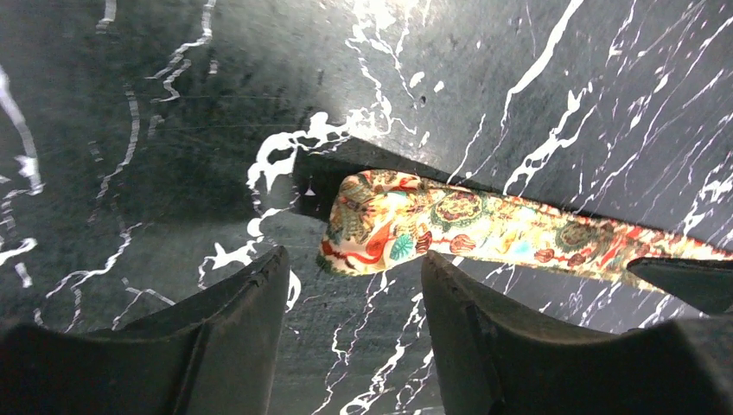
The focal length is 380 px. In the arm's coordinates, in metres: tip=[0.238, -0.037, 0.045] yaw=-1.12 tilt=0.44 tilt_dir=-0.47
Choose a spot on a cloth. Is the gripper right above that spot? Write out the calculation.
Cloth: pixel (403, 215)
Going straight down, the gripper lands at: (353, 255)
Gap right in the picture ≈ 0.024 m
Gap up in the picture ≈ 0.012 m
Picture right, in the arm's axes = (cos(yaw), sin(yaw)) = (cos(-1.12), sin(-1.12)) = (0.436, -0.900)
Picture up, in the arm's axes = (-sin(yaw), cos(yaw)) = (0.900, 0.436)
Move = gap right × picture right + gap up × picture up = 0.024 × (0.436, -0.900) + 0.012 × (0.900, 0.436) = (0.021, -0.016) m
New position = tip + move = (0.238, -0.037) + (0.021, -0.016) = (0.259, -0.053) m
Length of the move = √(0.021² + (-0.016)²) = 0.026 m
Lined up (within 0.02 m)? 0.026 ≥ 0.02, so no
